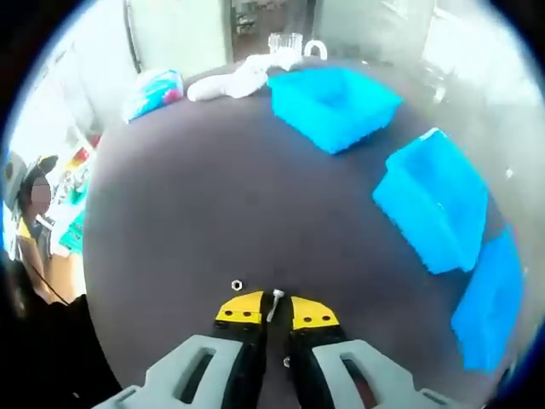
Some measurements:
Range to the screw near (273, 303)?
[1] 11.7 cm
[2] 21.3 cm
1
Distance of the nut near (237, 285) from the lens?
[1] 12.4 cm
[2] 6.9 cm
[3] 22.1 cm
1
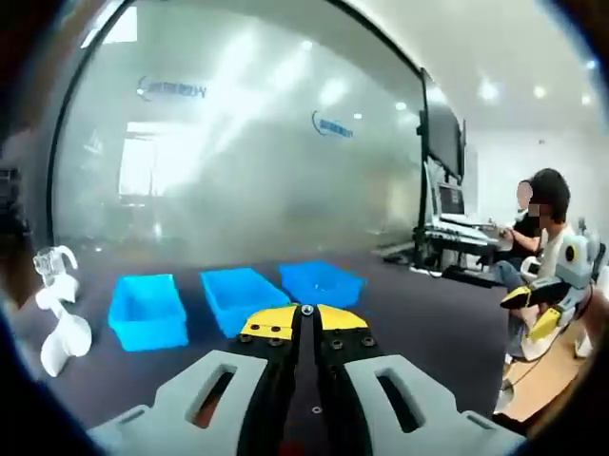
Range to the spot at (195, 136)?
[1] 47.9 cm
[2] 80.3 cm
1
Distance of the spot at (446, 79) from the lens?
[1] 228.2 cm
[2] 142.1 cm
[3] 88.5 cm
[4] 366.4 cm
2
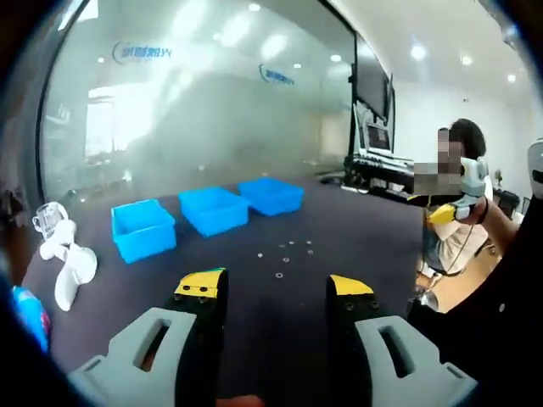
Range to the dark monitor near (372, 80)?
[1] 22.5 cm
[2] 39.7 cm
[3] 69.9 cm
3
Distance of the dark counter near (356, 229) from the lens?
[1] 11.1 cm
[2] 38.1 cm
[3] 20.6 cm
2
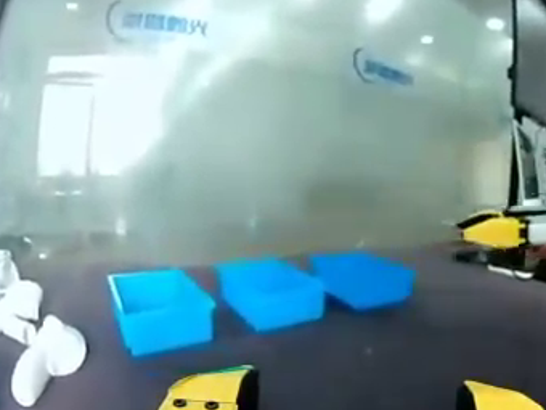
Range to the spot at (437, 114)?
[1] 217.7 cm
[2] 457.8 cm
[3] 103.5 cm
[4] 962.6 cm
3
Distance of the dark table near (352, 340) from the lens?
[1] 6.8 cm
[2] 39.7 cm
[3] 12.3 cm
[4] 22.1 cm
2
